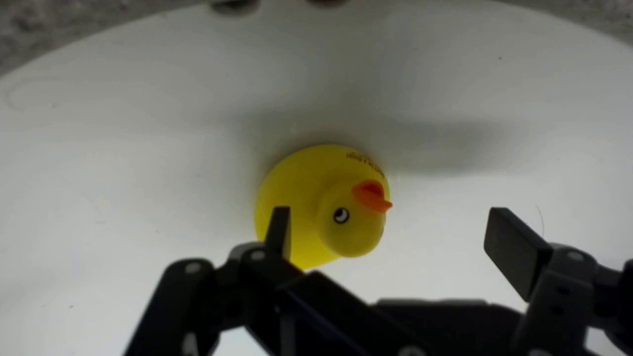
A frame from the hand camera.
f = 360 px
> What's the distance between the duck at pixel (317, 192) and the surface at (297, 137), in cm? Round it.
3
> What's the distance between the surface at (478, 196) and the surface at (524, 327), in cm? Round it.
14
> What's the distance between the surface at (51, 163) and the surface at (127, 266), in cm? Round it.
7
> What's the distance between the surface at (400, 164) and the surface at (112, 276), in cm? Round it.
17
> Could you estimate how far the duck at pixel (317, 192) is from the camera, in cm? Round it.
17
> what is distance of the surface at (51, 163) to the camera
Answer in cm. Round it.
17
> Given the surface at (524, 327) and the surface at (127, 266), return the one closer to the camera.
surface at (524, 327)
